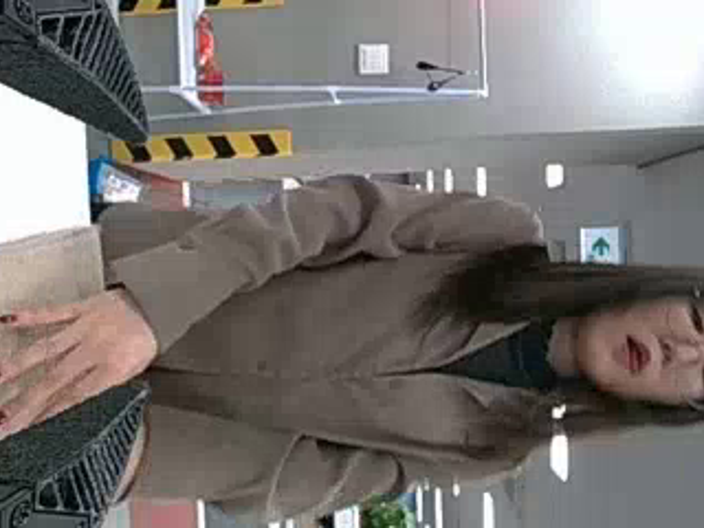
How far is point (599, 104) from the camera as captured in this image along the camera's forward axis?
1.959m

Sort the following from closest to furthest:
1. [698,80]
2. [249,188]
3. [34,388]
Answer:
[34,388] < [698,80] < [249,188]

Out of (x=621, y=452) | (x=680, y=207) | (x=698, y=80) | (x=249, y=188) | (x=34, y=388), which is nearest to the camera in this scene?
(x=34, y=388)

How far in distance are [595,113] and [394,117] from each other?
0.813 meters

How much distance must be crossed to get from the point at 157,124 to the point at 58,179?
171.7cm

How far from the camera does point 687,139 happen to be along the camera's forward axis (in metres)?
2.134

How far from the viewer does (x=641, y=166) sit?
2.750m

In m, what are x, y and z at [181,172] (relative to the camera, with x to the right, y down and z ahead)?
(-0.895, -0.479, 2.467)

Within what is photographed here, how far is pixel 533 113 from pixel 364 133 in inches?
27.47

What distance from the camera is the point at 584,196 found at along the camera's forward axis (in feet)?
11.402

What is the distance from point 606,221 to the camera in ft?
10.439

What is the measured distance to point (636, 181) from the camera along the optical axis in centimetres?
280.7

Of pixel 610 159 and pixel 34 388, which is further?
pixel 610 159

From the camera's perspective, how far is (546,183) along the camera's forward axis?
4184 mm

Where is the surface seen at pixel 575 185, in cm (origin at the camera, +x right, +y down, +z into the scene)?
(168.2, -59.0, 363.2)

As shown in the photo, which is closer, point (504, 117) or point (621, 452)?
point (504, 117)

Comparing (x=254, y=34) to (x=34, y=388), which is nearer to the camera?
(x=34, y=388)

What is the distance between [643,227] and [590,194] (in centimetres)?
67.8

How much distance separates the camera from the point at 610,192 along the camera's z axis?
10.190 ft

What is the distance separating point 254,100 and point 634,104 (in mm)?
1556

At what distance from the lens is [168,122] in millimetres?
2000

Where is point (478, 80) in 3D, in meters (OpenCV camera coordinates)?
(0.519, -0.756, 1.966)

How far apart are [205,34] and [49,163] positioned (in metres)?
1.571
